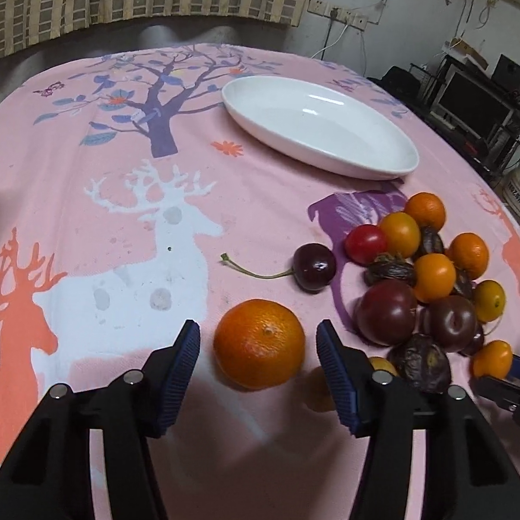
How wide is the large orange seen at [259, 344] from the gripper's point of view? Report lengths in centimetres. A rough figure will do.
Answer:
About 4 cm across.
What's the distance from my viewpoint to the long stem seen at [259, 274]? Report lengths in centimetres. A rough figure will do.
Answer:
It's about 17 cm away.
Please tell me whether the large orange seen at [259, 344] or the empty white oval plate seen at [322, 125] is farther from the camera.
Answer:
The empty white oval plate, by depth.
